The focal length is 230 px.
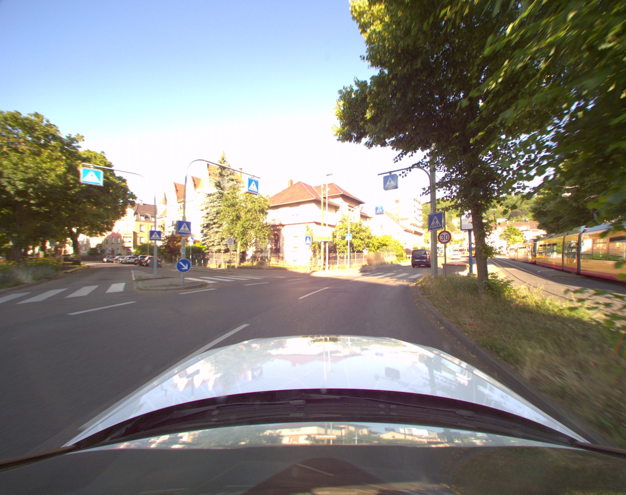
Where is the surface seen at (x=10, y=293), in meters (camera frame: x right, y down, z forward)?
(-13.81, 2.09, 10.54)

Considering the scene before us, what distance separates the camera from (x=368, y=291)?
30.8 ft

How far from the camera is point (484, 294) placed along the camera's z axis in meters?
6.95

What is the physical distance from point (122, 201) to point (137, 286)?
104 feet

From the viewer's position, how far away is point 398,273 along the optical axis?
1835 centimetres

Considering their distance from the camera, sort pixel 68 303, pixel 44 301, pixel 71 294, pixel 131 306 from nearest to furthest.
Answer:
pixel 131 306 → pixel 68 303 → pixel 44 301 → pixel 71 294

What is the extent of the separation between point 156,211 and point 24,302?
61.3 metres

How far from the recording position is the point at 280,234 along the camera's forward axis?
93.0 ft

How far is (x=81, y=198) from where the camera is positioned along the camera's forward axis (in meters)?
16.4

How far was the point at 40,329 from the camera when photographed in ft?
16.0

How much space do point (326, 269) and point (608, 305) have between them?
18.3m

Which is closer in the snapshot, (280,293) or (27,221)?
(280,293)

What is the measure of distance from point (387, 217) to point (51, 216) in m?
56.7

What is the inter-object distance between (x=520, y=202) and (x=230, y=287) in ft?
34.5

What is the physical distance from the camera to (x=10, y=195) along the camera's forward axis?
15.1 metres

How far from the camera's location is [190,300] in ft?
26.1

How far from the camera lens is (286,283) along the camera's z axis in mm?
12178

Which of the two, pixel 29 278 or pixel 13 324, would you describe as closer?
pixel 13 324

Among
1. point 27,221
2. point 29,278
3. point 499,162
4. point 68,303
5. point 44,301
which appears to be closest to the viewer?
point 499,162

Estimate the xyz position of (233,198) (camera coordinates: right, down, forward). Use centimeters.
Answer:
(-845, -473, 2355)

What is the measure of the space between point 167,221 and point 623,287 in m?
67.2

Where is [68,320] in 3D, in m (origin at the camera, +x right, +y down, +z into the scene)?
(-5.96, 1.77, 5.62)

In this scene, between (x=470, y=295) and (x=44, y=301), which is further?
(x=44, y=301)
